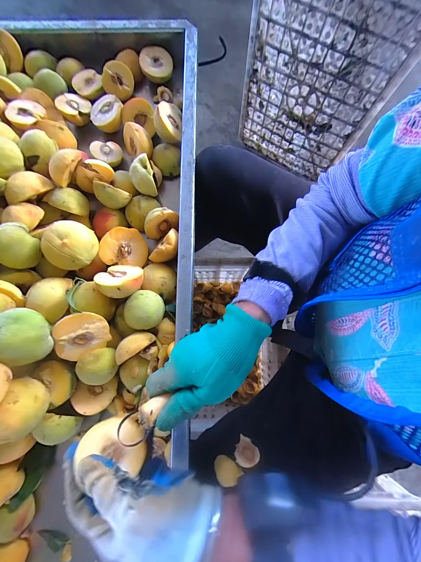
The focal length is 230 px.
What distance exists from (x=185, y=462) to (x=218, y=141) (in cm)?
99.9

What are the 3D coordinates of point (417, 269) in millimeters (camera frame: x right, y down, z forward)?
(142, -8, 157)

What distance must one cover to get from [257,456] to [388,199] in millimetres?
337

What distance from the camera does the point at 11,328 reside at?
24.4 centimetres

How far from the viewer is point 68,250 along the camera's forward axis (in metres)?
0.30

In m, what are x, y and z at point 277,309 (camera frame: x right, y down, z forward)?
(0.069, 0.029, 0.237)

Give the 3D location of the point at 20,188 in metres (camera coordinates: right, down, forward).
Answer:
(-0.255, -0.124, 0.308)

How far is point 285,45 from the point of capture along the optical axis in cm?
52.6

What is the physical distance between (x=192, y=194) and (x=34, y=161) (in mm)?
243

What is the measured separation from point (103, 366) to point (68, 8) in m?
1.56

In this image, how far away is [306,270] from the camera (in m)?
0.25

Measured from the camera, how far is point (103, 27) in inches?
16.12

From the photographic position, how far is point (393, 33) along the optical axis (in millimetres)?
422

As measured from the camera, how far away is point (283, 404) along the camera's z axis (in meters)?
0.35

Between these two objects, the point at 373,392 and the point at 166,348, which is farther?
the point at 166,348

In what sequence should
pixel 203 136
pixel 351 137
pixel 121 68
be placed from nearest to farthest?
1. pixel 121 68
2. pixel 351 137
3. pixel 203 136

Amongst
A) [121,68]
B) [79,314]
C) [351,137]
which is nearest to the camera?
[79,314]

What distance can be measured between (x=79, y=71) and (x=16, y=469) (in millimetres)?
645

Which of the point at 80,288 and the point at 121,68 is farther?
the point at 121,68

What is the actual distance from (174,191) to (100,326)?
0.28m

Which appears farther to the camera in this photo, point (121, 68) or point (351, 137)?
point (351, 137)

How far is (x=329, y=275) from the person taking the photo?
0.24 metres

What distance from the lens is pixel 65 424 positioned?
0.30 meters
